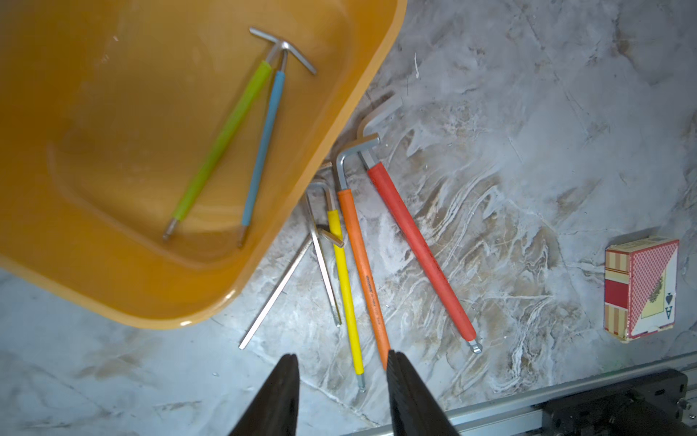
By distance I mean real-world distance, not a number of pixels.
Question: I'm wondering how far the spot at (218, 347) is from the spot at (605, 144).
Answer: about 40.6 centimetres

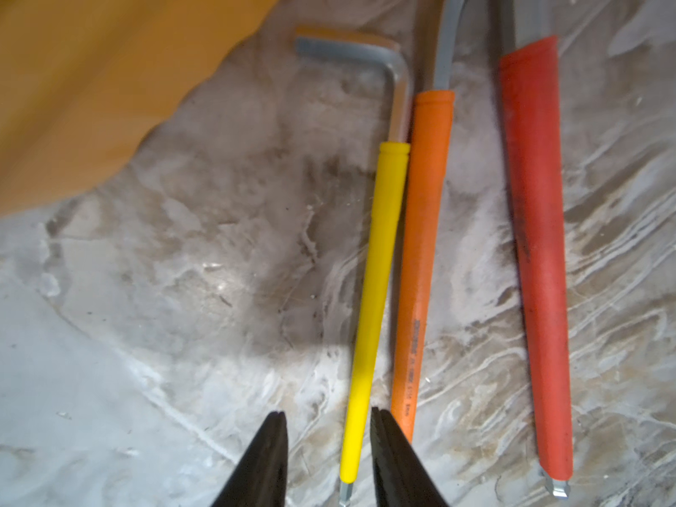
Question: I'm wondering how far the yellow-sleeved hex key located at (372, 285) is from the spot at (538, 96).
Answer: about 7.2 centimetres

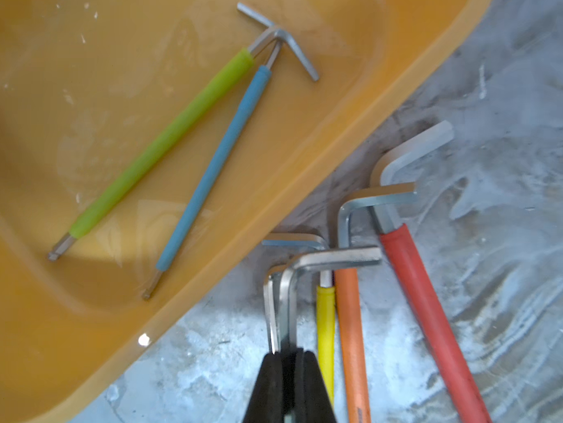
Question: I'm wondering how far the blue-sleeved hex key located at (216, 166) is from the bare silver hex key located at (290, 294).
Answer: about 7.4 centimetres

